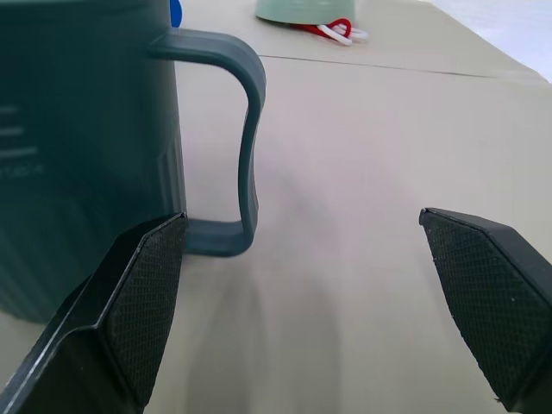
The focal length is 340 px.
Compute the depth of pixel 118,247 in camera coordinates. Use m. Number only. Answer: 0.069
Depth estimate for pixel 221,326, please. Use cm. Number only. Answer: 11.8
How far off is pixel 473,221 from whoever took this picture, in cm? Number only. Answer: 8.1
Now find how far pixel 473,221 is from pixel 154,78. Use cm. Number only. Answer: 8.4
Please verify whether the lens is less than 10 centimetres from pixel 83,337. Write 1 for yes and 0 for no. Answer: 1
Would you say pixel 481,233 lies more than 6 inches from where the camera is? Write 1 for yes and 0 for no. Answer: 0
